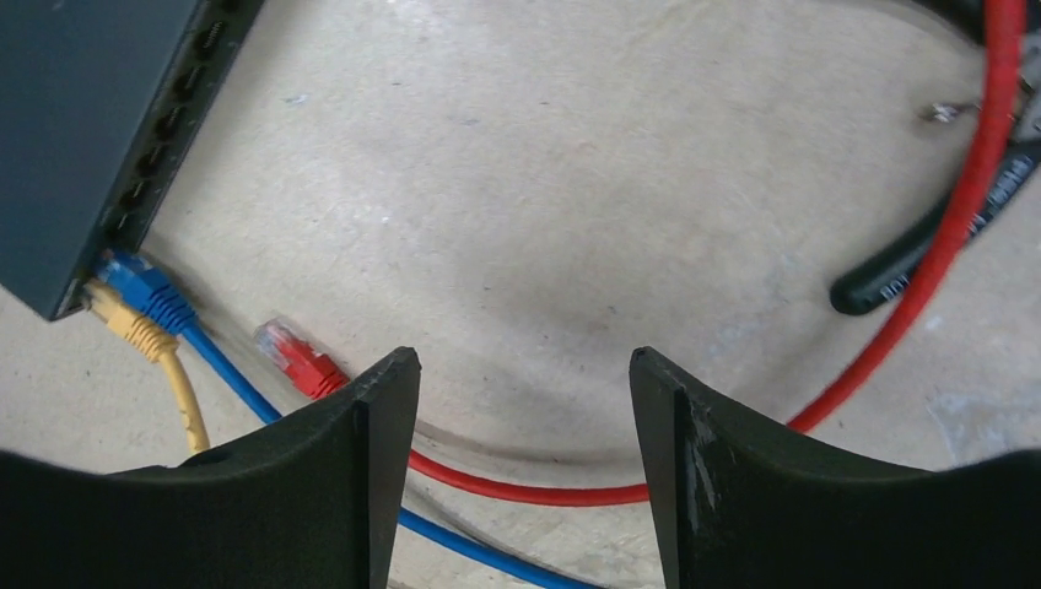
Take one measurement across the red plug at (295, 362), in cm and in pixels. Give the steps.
Actual span ≈ 1.3 cm
Opposite edges: (285, 372), (313, 345)
Span in pixels = √((313 − 285)² + (372 − 345)²) = 39 px
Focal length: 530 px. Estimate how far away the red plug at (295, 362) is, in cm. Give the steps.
Distance = focal length × actual span ÷ span in pixels = 530 × 1.3 ÷ 39 = 17.7 cm
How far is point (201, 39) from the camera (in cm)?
14.5
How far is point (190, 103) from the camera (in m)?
0.158
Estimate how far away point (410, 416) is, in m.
0.136
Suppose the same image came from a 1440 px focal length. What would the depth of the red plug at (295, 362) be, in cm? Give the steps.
Distance = focal length × actual span ÷ span in pixels = 1440 × 1.3 ÷ 39 = 48.0 cm
